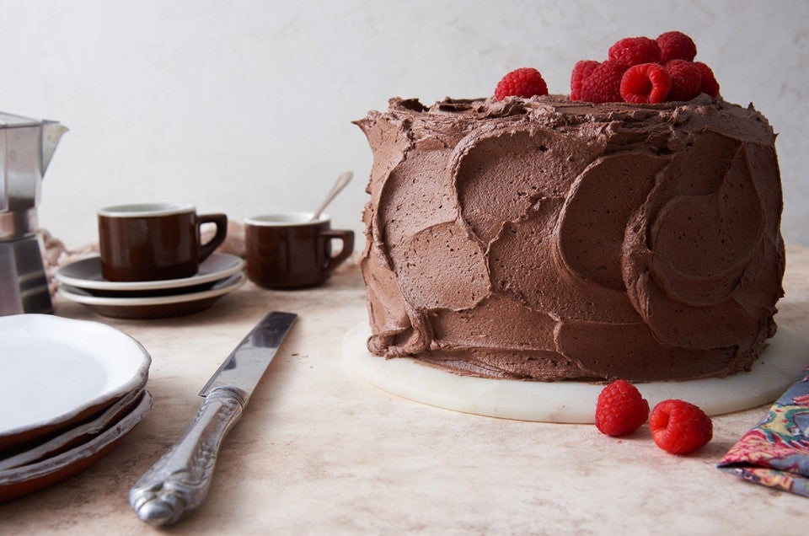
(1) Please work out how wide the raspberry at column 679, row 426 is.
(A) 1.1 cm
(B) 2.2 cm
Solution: B
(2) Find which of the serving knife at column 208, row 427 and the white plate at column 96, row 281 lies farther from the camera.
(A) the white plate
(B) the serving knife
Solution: A
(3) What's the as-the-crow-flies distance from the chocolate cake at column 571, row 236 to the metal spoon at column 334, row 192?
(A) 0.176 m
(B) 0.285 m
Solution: B
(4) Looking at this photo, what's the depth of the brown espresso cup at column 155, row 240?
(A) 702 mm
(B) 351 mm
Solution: A
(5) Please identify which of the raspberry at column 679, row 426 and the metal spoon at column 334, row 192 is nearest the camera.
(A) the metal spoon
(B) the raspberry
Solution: B
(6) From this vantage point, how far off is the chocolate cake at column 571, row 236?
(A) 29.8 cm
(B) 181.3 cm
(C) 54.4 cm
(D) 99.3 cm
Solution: C
